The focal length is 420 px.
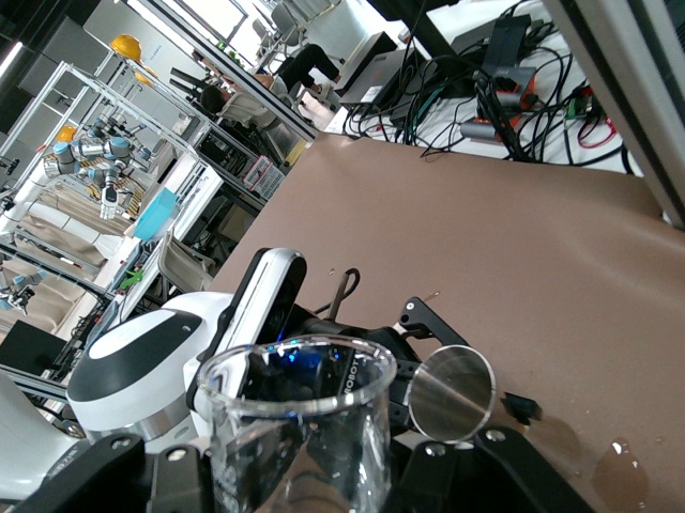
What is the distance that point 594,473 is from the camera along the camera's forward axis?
35.6 centimetres

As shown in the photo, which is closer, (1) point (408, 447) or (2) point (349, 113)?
(1) point (408, 447)

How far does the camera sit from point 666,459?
0.327 metres

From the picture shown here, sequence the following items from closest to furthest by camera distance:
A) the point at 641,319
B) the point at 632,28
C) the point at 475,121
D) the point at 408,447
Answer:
1. the point at 408,447
2. the point at 632,28
3. the point at 641,319
4. the point at 475,121

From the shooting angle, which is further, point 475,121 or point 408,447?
point 475,121

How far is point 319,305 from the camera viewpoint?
0.829m

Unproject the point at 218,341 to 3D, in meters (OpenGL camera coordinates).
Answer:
(-0.086, -0.057, -0.281)

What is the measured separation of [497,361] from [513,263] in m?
0.132

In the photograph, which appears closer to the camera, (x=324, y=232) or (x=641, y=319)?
(x=641, y=319)

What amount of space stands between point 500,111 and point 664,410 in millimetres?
457

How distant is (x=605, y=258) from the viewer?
0.445 m

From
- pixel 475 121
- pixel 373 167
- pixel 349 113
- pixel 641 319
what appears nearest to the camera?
pixel 641 319

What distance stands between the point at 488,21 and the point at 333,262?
2.086 ft

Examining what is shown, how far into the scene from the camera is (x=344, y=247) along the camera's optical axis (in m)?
0.871

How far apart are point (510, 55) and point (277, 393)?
0.794 metres

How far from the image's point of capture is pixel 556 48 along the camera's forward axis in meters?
0.685

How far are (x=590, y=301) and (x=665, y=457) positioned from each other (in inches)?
6.13

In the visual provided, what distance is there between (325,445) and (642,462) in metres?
0.366

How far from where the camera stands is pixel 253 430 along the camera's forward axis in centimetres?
9.8

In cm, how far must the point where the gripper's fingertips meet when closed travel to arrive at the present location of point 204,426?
13.5

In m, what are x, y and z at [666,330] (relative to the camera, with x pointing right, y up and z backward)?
(0.290, -0.066, -0.370)

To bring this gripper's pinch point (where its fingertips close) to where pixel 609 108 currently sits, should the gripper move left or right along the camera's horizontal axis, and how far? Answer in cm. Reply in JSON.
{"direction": "right", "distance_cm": 20.9}

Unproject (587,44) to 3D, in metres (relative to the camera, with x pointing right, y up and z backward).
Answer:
(0.158, 0.140, -0.268)

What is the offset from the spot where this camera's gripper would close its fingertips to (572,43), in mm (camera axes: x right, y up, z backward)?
(163, 204, -112)

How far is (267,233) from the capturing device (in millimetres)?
1252

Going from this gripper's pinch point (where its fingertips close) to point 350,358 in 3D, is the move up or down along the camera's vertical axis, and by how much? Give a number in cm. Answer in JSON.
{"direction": "up", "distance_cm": 2.7}

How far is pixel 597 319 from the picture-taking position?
0.419m
